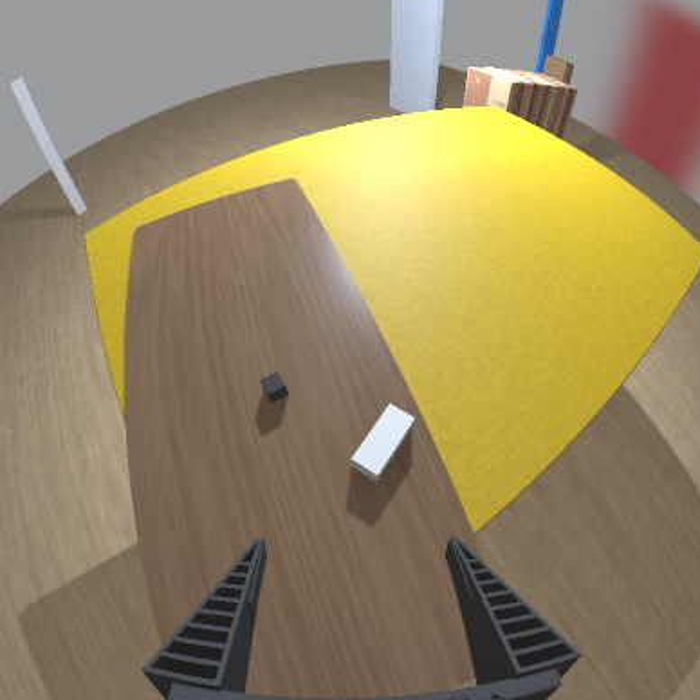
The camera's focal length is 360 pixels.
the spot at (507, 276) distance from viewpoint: 16.9 inches
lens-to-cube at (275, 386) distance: 12.4 inches
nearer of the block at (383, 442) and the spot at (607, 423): the block at (383, 442)
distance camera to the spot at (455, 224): 19.2 inches
